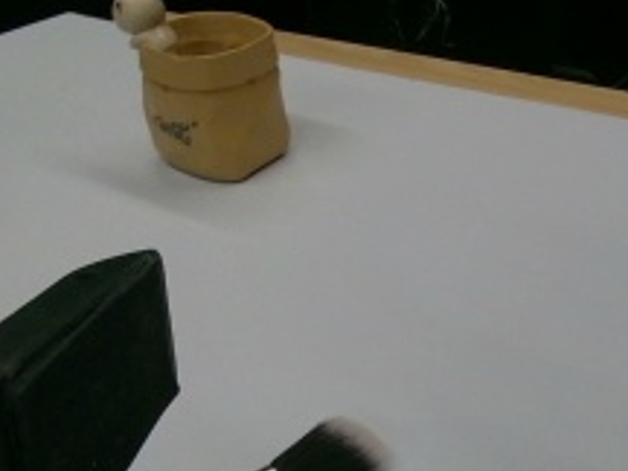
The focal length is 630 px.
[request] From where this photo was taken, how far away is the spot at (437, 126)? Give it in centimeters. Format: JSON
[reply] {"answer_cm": 41.6}
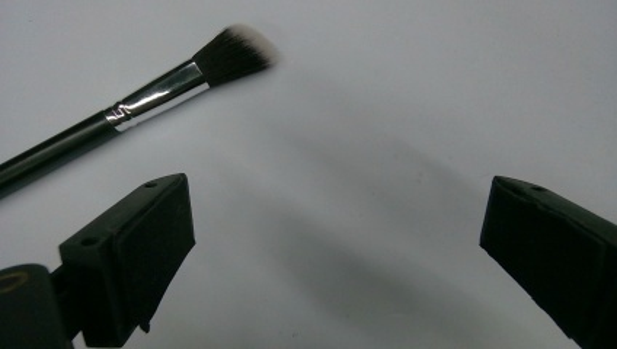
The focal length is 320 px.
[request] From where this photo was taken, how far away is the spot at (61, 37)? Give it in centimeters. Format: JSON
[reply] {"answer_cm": 15.8}
